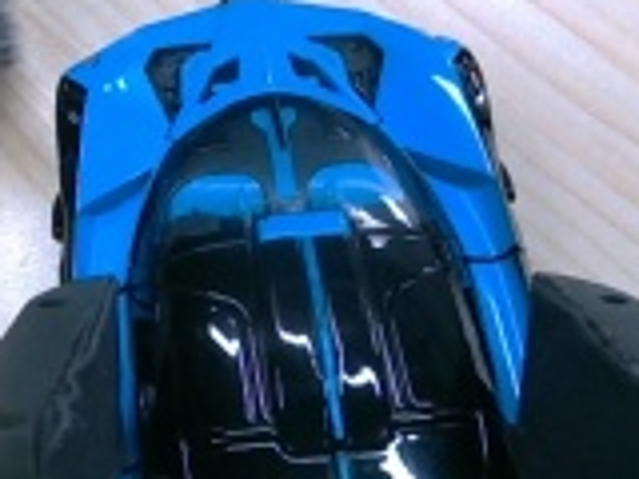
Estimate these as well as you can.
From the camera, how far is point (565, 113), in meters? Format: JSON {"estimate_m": 0.169}
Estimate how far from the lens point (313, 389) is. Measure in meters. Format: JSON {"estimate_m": 0.085}
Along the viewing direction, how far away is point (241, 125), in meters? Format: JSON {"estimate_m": 0.118}
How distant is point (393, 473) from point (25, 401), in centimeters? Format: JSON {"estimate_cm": 3.5}
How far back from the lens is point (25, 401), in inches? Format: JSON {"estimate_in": 2.7}
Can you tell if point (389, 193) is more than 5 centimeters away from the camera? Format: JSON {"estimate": true}
